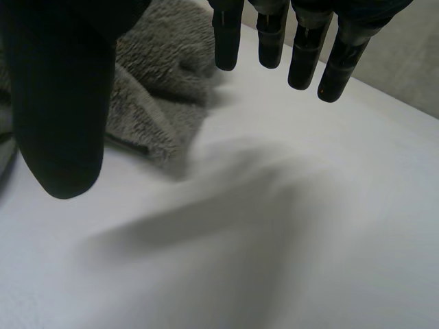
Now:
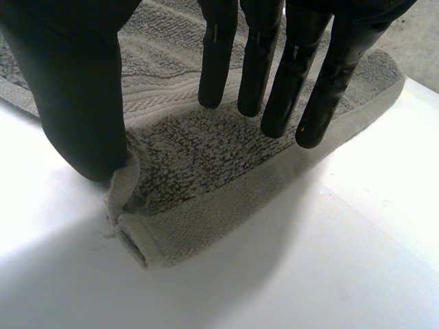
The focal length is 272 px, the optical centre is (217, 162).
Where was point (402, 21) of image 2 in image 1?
out of view
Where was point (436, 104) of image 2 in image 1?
out of view
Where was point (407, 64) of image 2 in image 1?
out of view
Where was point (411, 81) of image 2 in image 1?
out of view
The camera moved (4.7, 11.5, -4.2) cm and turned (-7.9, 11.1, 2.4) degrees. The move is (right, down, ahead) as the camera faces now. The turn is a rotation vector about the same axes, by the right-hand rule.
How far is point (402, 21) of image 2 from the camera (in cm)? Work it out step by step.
Same point in image 1: out of view, so can't triangulate
Depth ~ 52.6 cm
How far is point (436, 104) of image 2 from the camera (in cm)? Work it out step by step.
Same point in image 1: out of view, so can't triangulate
Depth ~ 49.2 cm
